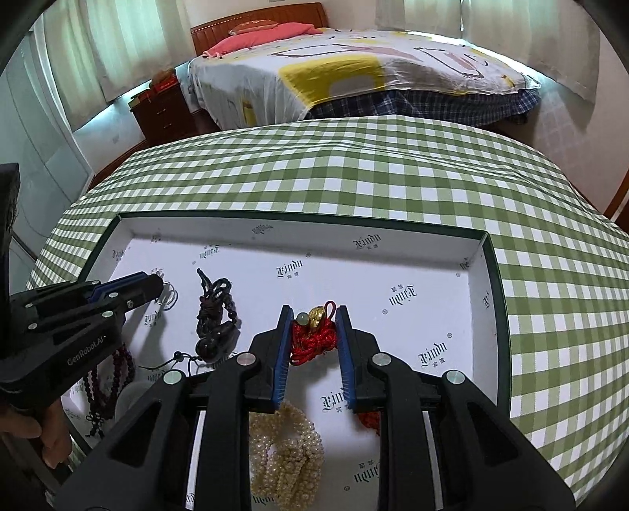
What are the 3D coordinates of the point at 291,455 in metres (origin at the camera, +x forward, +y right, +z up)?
(0.092, -0.012, -0.103)

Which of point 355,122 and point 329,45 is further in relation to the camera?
point 329,45

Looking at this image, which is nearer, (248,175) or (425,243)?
(425,243)

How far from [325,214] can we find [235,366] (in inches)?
4.19

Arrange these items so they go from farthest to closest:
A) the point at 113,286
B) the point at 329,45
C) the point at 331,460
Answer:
the point at 329,45
the point at 113,286
the point at 331,460

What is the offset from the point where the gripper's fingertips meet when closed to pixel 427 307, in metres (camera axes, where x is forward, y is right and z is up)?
(0.008, 0.069, 0.003)

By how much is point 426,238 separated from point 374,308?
5.4cm

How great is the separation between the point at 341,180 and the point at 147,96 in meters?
2.093

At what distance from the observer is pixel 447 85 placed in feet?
1.534

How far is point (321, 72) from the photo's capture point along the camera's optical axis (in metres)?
0.350

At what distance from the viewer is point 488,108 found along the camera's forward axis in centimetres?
60.9

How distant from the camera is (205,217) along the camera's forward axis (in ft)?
0.559

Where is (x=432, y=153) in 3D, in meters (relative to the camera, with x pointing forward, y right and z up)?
(0.268, 0.152, 0.130)

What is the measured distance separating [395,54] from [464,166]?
42.7 cm

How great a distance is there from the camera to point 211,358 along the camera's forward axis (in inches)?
5.01

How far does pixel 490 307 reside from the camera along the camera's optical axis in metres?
0.108

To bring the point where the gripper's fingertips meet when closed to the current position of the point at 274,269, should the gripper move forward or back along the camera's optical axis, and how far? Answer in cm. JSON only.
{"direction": "forward", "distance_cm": 3.9}

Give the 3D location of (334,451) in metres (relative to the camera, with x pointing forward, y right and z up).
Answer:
(0.096, 0.011, -0.105)

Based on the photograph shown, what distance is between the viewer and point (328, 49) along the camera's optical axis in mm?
466

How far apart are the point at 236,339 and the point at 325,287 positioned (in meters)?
0.067

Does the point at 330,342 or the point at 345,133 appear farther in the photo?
the point at 345,133

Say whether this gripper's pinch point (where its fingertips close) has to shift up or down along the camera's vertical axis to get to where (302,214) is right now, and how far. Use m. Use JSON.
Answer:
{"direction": "up", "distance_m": 0.062}

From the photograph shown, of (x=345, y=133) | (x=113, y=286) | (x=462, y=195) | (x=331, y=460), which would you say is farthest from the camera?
(x=345, y=133)

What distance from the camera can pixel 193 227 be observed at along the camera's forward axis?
0.598 ft

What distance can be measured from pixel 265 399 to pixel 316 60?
0.510 meters

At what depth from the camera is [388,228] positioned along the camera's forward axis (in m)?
0.142

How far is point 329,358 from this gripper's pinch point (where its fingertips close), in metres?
0.025
